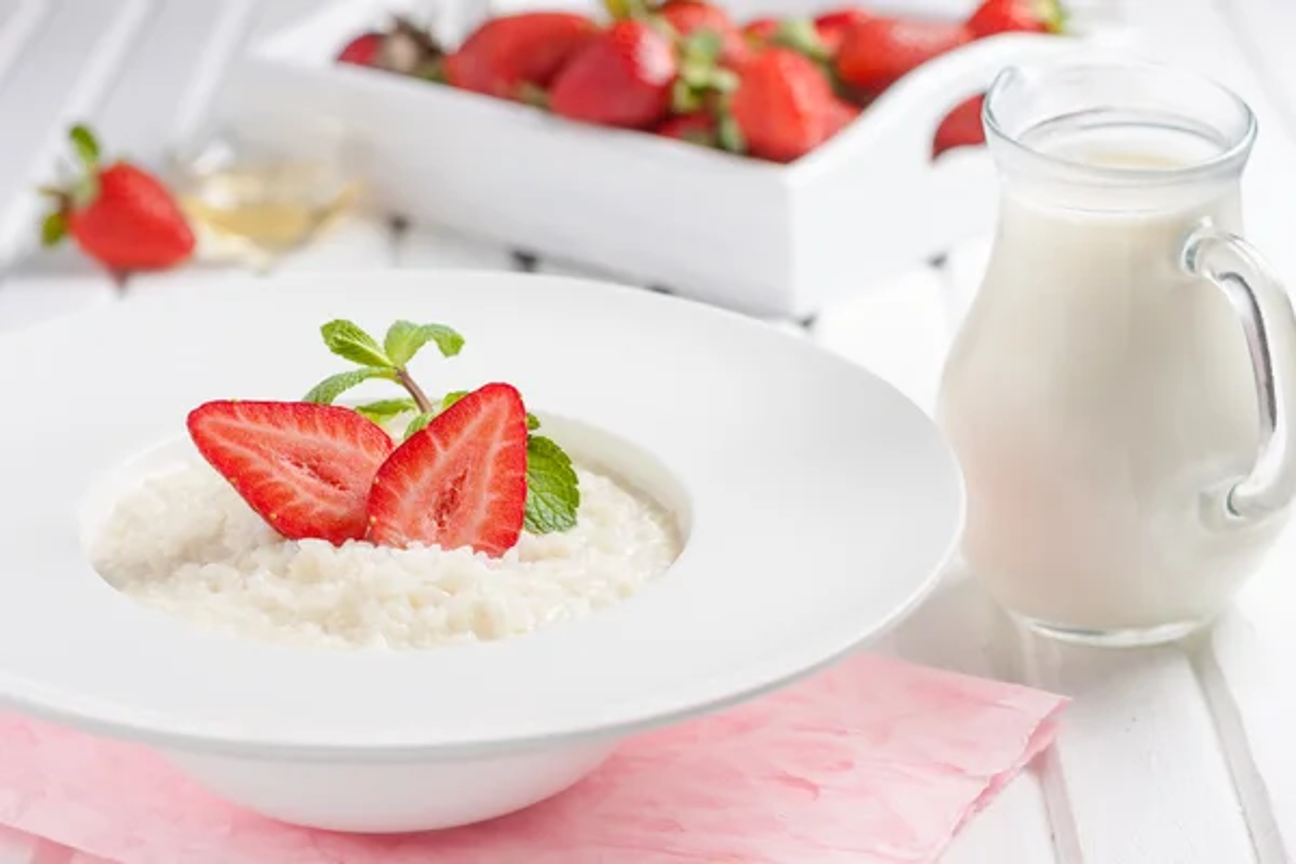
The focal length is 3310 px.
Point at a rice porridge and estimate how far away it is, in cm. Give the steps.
Pixel: (368, 582)
Endpoints: (96, 564), (657, 573)
Apparent size = √((657 - 96)² + (573 - 564)²) = 561 px
True size ≈ 11.5 cm
Distance = focal length · true size / apparent size = 3310 · 11.5 / 561 = 67.9 cm
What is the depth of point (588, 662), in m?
0.63
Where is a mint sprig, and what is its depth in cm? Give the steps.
Pixel: (394, 368)
Endpoints: (325, 325), (579, 506)
Apparent size = √((579 - 325)² + (506 - 325)²) = 312 px
True size ≈ 6.7 cm
Distance = focal length · true size / apparent size = 3310 · 6.7 / 312 = 71.1 cm
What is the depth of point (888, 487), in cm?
69.4
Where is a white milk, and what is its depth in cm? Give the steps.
Pixel: (1104, 402)
Endpoints: (1104, 130), (1109, 631)
Apparent size = √((1109 - 1104)² + (631 - 130)²) = 501 px
True size ≈ 11.3 cm
Distance = focal length · true size / apparent size = 3310 · 11.3 / 501 = 74.7 cm
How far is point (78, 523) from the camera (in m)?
0.69
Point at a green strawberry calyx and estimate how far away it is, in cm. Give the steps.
Pixel: (74, 189)
Endpoints: (50, 245), (93, 135)
Apparent size = √((93 - 50)² + (245 - 135)²) = 118 px
True size ≈ 3.7 cm
Distance = focal length · true size / apparent size = 3310 · 3.7 / 118 = 103.8 cm
